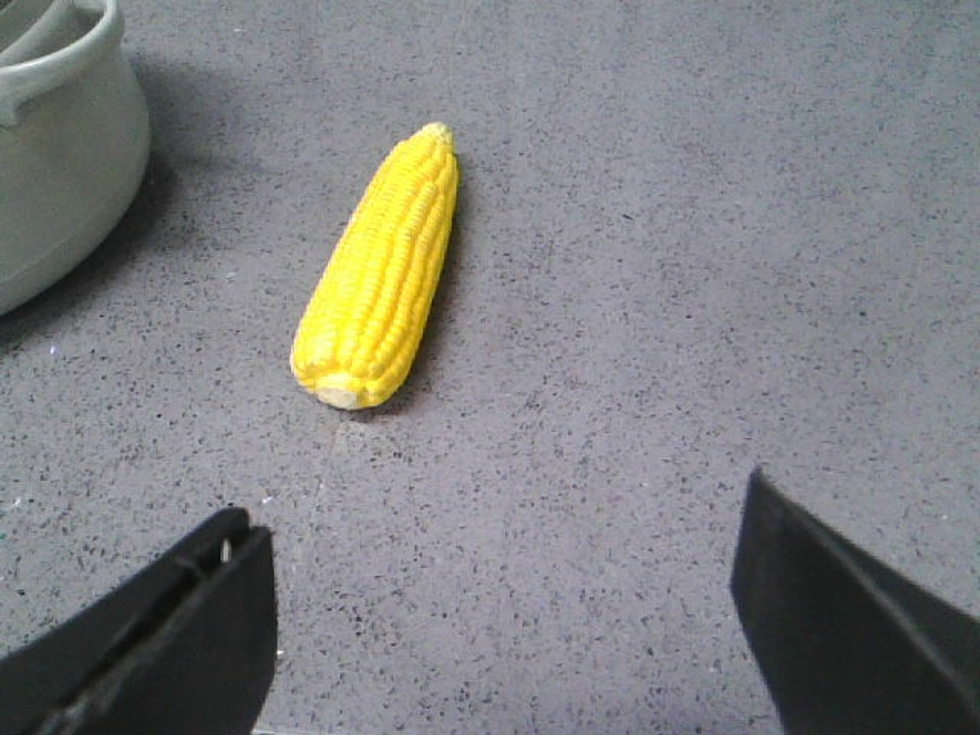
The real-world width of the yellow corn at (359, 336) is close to 0.048 m.
